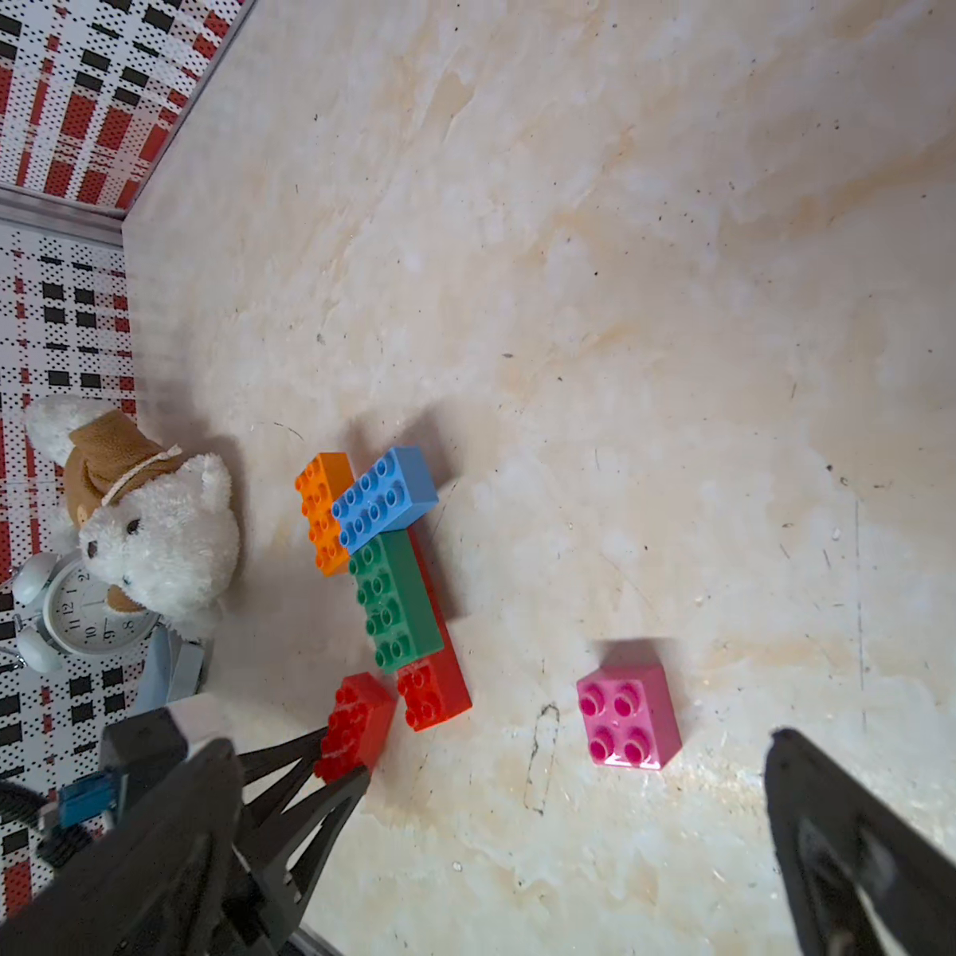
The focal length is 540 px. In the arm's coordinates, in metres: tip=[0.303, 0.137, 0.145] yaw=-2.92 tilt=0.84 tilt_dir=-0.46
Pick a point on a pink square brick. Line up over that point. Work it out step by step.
Pink square brick: pixel (622, 695)
Spot straight below the gripper: (742, 625)
Offset right in the image: about -0.038 m
Offset up in the image: about -0.027 m
Image right, in the arm's axes = (cos(yaw), sin(yaw)) = (cos(-2.92), sin(-2.92)) = (-0.976, -0.220)
Image up, in the arm's axes = (-sin(yaw), cos(yaw)) = (0.220, -0.976)
Move = offset right * image right + offset up * image up = -0.038 * (-0.976, -0.220) + (-0.027) * (0.220, -0.976) = (0.031, 0.035) m
Goal = tip + move = (0.303, 0.137) + (0.031, 0.035) = (0.334, 0.172) m
Length of the move = sqrt(0.031^2 + 0.035^2) = 0.047 m
Lined up before moving (within 0.02 m)? 0.047 >= 0.02, so no
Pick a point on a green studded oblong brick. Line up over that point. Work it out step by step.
Green studded oblong brick: pixel (383, 566)
Spot straight below the gripper: (742, 625)
Offset right in the image: about -0.169 m
Offset up in the image: about 0.008 m
Image right, in the arm's axes = (cos(yaw), sin(yaw)) = (cos(-2.92), sin(-2.92)) = (-0.976, -0.220)
Image up, in the arm's axes = (-sin(yaw), cos(yaw)) = (0.220, -0.976)
Move = offset right * image right + offset up * image up = -0.169 * (-0.976, -0.220) + 0.008 * (0.220, -0.976) = (0.167, 0.029) m
Goal = tip + move = (0.303, 0.137) + (0.167, 0.029) = (0.470, 0.166) m
Length of the move = sqrt(0.167^2 + 0.029^2) = 0.169 m
Lined up before moving (within 0.02 m)? 0.169 >= 0.02, so no
